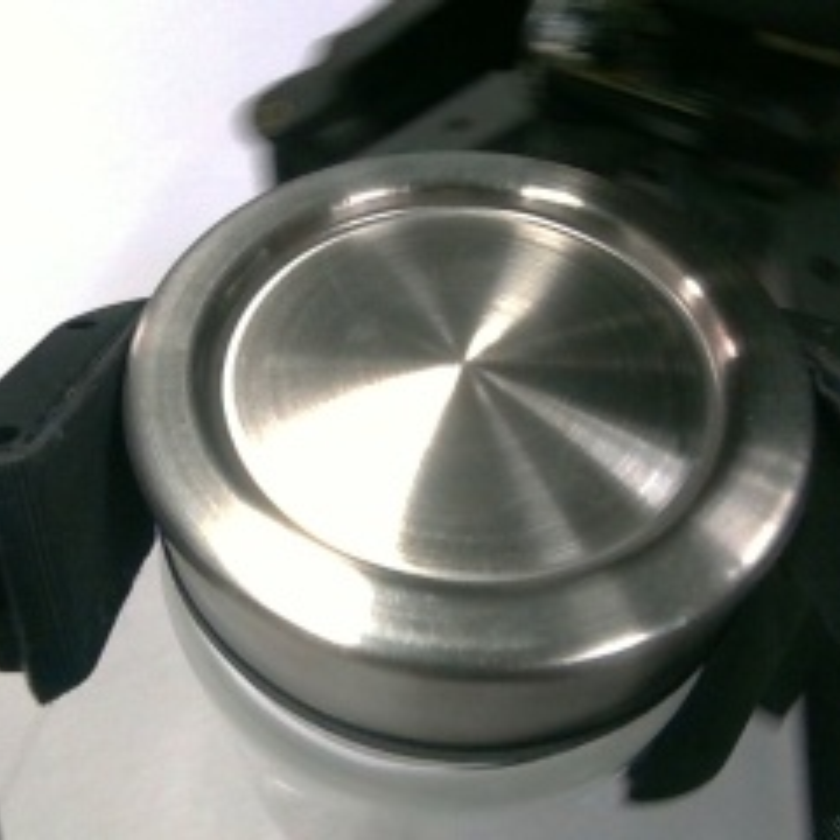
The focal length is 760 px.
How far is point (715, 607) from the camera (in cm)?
6.9
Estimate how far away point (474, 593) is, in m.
0.07
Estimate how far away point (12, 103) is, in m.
0.37
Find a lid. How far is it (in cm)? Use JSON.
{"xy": [467, 397], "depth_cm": 8.3}
